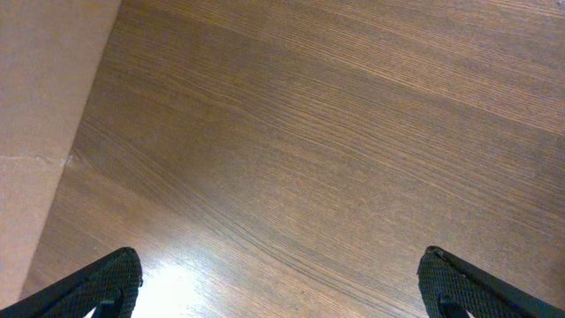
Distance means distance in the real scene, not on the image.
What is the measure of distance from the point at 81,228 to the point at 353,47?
506 millimetres

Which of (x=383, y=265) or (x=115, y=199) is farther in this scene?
(x=115, y=199)

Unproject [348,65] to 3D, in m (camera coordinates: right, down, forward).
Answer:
(0.083, -0.121, 0.368)

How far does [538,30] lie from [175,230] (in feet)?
1.710

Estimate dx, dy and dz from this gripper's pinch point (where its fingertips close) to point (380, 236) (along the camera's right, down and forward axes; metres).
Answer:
(0.120, 0.060, 0.255)

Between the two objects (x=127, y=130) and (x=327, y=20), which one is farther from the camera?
(x=127, y=130)

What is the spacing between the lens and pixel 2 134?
392 millimetres

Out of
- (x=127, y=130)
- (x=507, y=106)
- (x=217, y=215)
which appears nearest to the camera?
(x=507, y=106)

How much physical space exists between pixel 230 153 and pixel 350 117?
0.170 m

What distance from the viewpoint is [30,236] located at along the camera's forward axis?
482 millimetres

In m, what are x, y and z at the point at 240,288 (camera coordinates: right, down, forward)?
(-0.060, 0.177, 0.394)

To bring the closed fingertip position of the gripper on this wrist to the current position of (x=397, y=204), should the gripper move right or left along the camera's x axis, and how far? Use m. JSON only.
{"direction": "right", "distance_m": 0.139}

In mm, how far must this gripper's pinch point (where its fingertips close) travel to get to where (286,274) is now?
307

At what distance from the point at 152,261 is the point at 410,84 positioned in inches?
17.33

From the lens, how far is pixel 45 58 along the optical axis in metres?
0.402

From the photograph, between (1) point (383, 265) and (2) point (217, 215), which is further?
(2) point (217, 215)

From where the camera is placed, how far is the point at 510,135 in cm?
32.0

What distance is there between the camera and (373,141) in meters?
0.357

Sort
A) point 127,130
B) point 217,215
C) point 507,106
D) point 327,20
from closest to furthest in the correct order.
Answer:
point 507,106 → point 327,20 → point 217,215 → point 127,130

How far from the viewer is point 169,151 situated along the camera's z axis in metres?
0.430

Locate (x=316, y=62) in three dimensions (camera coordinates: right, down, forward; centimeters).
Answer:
(4.3, -12.9, 37.9)

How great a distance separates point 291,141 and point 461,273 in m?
0.316

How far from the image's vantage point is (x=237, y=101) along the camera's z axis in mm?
406

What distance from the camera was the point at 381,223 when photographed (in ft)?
1.151

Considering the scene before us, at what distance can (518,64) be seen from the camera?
1.051 feet

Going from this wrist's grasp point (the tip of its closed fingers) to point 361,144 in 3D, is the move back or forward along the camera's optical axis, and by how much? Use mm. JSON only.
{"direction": "forward", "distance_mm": 265}

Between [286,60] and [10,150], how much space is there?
41.5 cm
